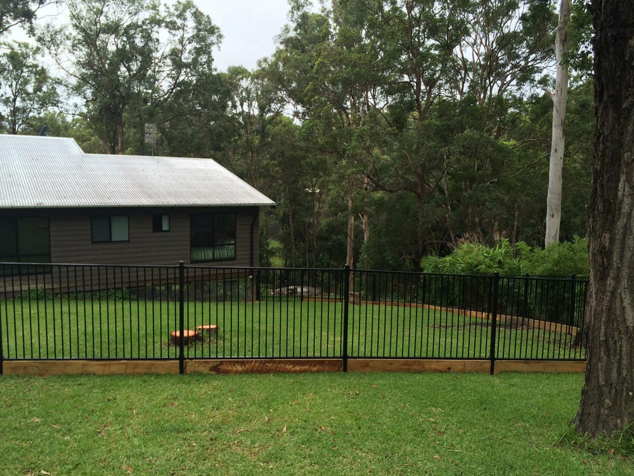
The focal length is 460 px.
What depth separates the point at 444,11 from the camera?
20.6 meters

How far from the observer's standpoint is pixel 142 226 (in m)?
16.7

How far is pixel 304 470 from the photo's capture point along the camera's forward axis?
4.14 meters

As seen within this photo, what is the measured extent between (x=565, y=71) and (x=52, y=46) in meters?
32.5

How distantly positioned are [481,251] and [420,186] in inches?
326

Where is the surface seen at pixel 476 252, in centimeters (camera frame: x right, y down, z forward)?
(532, 50, 1527)

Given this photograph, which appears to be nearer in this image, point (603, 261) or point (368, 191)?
point (603, 261)

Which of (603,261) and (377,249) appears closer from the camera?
(603,261)

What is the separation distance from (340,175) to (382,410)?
18.8 metres

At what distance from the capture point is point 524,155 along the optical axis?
20.7 m

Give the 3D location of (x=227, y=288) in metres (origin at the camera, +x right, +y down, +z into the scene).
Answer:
(-2.67, 1.51, 13.74)

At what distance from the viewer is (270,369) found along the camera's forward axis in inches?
265

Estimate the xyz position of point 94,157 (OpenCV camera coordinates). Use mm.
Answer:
(-9020, -3281, 18594)

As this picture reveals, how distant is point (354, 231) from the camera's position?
34.7m

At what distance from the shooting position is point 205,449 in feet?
14.6

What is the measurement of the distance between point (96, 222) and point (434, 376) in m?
13.2

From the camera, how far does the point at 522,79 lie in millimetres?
21938

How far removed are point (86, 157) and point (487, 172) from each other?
1682 centimetres

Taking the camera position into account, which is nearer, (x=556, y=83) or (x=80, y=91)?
(x=556, y=83)

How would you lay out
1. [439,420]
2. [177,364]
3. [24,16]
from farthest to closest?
[24,16], [177,364], [439,420]

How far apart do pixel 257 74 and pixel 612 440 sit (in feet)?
111

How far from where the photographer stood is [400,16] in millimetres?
20797

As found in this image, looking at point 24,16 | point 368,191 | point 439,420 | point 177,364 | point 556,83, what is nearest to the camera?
point 439,420
